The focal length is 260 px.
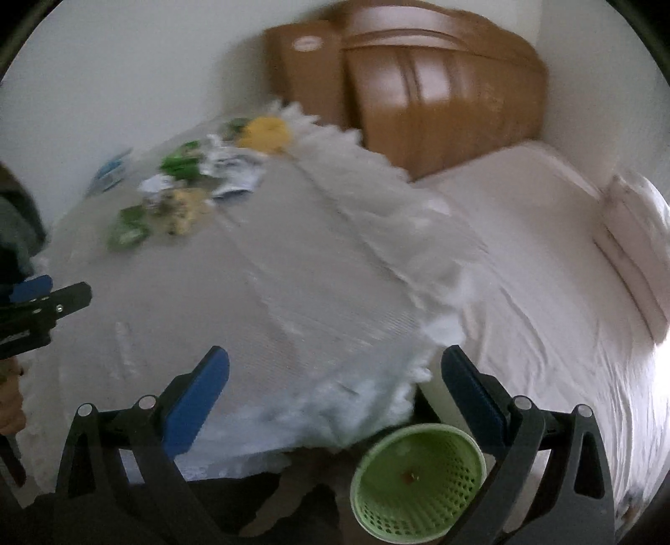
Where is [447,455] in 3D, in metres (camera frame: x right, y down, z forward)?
(0.285, 0.448, 0.482)

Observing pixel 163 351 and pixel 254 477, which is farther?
pixel 254 477

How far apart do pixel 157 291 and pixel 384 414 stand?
426 mm

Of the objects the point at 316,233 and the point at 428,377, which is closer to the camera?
the point at 316,233

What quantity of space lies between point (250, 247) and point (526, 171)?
1142 millimetres

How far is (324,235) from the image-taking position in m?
0.262

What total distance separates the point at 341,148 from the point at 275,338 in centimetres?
27.3

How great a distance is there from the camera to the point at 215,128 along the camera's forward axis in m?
0.443

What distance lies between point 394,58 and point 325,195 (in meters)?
0.479

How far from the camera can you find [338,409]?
0.988 feet

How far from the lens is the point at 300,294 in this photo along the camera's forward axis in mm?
229

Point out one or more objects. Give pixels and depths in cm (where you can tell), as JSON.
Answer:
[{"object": "hanging fringe", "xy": [444, 293], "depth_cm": 21.6}, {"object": "white bed", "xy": [544, 272], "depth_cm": 57.3}, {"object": "green mesh basket", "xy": [418, 482]}]

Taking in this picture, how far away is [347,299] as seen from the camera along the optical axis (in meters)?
0.223

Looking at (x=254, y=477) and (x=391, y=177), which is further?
(x=254, y=477)

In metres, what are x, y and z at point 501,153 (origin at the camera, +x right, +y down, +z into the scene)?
(0.741, -0.541, 0.863)

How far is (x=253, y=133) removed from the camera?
1.065 ft

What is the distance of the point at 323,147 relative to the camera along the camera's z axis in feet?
1.108

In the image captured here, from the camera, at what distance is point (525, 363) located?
17.90 inches
